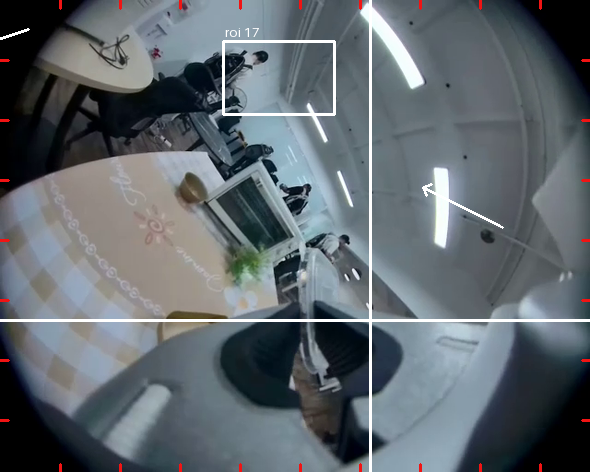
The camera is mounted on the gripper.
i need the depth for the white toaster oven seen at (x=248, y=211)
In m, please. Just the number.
0.54

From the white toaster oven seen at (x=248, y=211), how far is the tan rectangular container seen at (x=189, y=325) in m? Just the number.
0.43

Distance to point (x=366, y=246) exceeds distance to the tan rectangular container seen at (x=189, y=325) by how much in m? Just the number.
4.25

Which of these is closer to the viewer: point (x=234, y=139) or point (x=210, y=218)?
point (x=210, y=218)

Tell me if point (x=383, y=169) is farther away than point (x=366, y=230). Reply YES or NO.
NO

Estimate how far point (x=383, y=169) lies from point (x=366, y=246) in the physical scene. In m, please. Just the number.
2.49

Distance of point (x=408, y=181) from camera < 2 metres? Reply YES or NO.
NO

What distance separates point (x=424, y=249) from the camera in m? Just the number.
3.03

